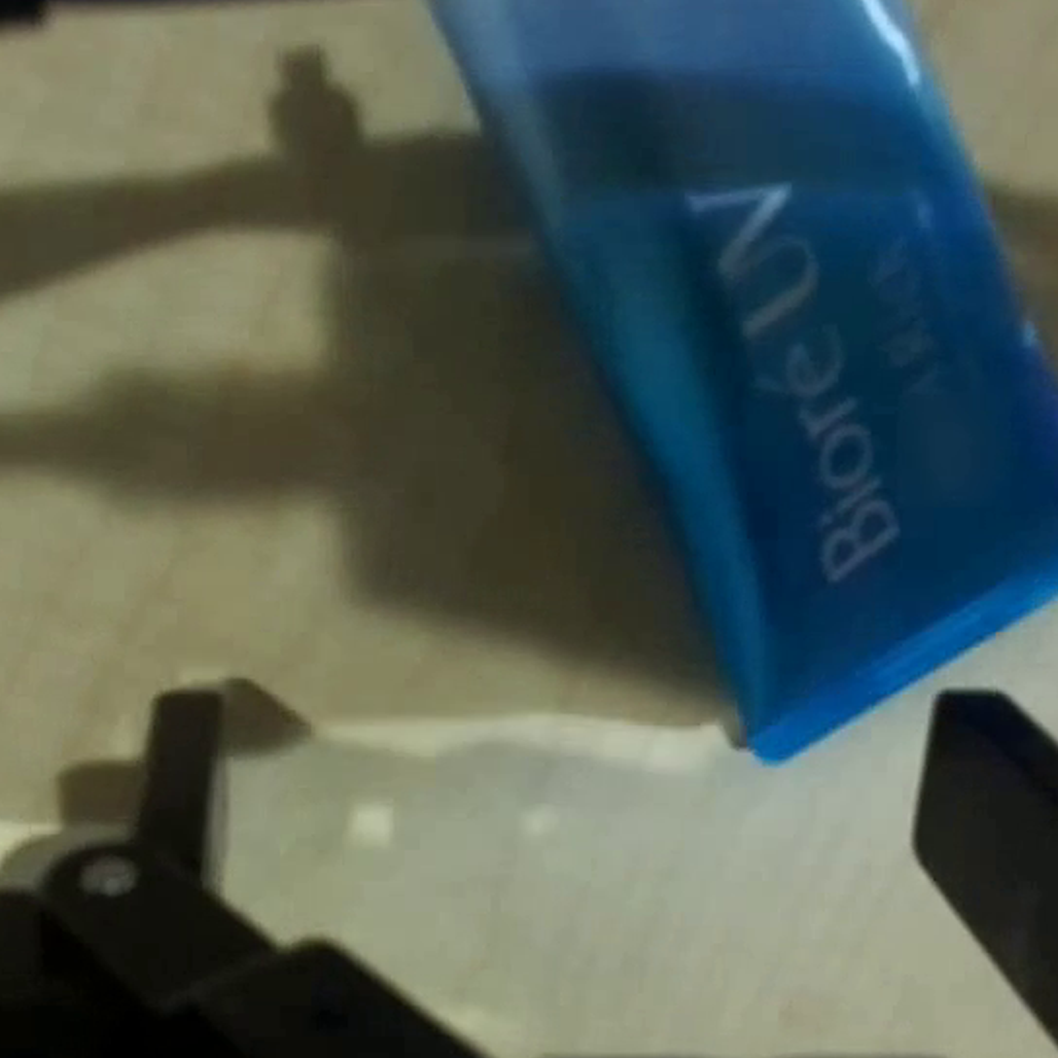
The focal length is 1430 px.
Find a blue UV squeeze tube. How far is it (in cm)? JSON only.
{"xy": [705, 94], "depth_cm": 14.7}
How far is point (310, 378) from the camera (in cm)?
16.0
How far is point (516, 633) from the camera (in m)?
0.176
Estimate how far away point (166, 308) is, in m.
0.153
